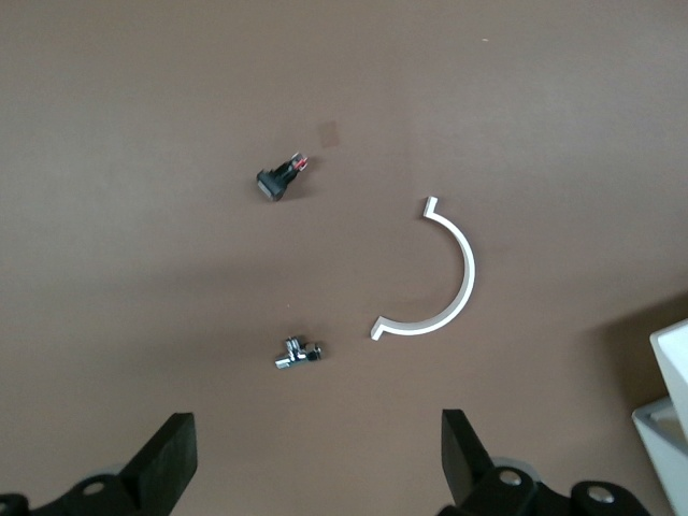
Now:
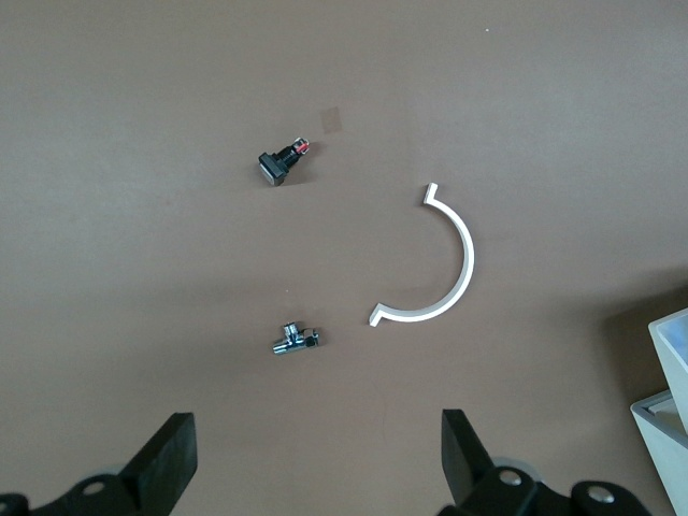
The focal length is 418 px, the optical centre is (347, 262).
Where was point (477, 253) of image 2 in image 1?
[478, 265]
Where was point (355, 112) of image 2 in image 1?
[353, 126]
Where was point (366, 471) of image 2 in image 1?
[369, 480]
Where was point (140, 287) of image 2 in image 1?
[141, 304]
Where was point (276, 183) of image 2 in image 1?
[275, 199]
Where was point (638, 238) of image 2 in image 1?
[639, 247]
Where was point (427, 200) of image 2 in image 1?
[426, 213]
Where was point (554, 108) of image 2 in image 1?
[554, 118]
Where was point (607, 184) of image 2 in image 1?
[608, 194]
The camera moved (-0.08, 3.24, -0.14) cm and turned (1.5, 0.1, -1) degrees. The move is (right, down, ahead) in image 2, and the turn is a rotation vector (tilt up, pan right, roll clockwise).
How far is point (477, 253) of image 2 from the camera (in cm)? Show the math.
Match in image 1: (478, 265)
Lens distortion: small
With the camera's turn undone = (478, 265) rotated by (-1.5, -0.1, 1) degrees = (477, 278)
Parallax in y = 278 - 253 = 25 px
Pixels from centre = 278 - 262 = 16 px
Depth = (focal length * move down - pixels from centre * move ahead) / parallax = (418 * 3.24 - 16 * (-0.14)) / 25 = (1354.32 - (-2.24)) / 25 = 1356.56 / 25 = 54.3 cm
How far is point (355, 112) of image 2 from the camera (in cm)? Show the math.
Match in image 1: (353, 126)
Lens distortion: small
With the camera's turn undone = (353, 126) rotated by (-1.5, -0.1, 1) degrees = (354, 138)
Parallax in y = 138 - 112 = 26 px
Pixels from centre = 138 - 262 = -124 px
Depth = (focal length * move down - pixels from centre * move ahead) / parallax = (418 * 3.24 - (-124) * (-0.14)) / 26 = (1354.32 - 17.36) / 26 = 1336.96 / 26 = 51.4 cm
